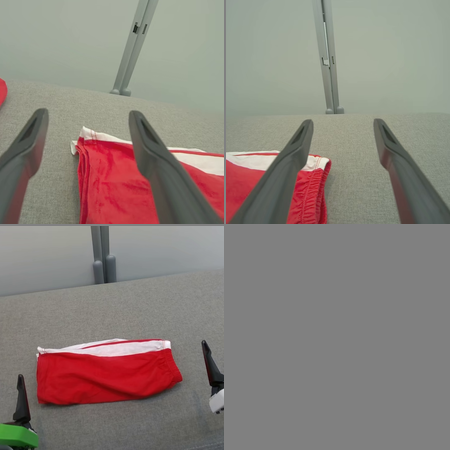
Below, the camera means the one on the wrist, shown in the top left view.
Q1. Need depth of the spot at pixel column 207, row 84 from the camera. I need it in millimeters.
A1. 895

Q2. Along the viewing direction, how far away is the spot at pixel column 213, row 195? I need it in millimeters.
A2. 239

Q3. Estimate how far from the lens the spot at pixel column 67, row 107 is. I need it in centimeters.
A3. 35

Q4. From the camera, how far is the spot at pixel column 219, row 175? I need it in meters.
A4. 0.28

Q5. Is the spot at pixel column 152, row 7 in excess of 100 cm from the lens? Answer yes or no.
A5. no

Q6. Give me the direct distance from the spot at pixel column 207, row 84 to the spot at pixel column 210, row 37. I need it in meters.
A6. 0.20

